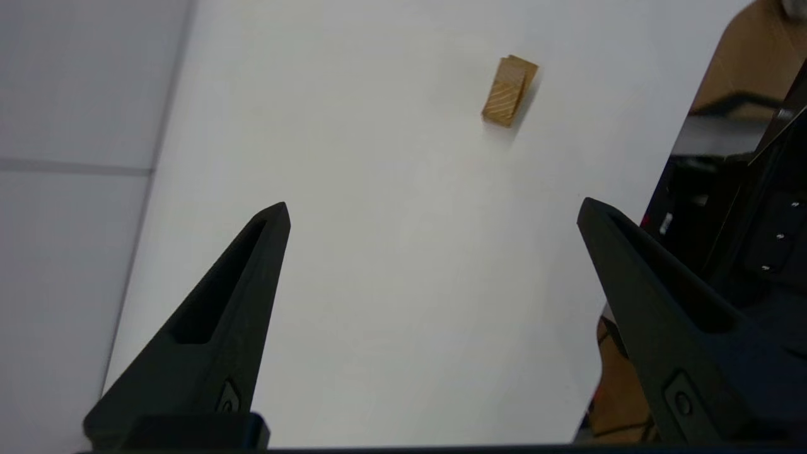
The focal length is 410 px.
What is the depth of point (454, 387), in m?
0.458
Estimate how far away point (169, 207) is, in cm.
51.9
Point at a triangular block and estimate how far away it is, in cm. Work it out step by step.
Location: (508, 91)
Opposite edges: (494, 123), (521, 59)
Size in the image = √((521 − 494)² + (123 − 59)²) = 69 px
True size ≈ 6.2 cm
Distance = focal length × true size / size in the image = 410 × 6.2 / 69 = 36.8 cm
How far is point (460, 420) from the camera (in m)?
0.460
